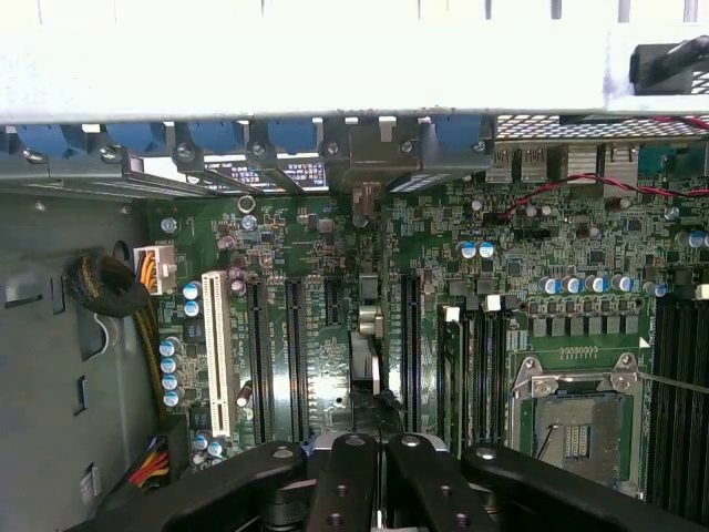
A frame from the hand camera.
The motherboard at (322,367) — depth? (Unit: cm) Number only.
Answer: 23.8
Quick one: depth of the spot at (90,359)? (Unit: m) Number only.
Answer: 0.184
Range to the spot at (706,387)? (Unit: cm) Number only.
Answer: 24.5
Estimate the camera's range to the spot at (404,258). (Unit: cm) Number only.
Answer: 23.4
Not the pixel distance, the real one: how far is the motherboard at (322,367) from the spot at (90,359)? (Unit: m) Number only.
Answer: 0.110
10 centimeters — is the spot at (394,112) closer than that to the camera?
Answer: yes
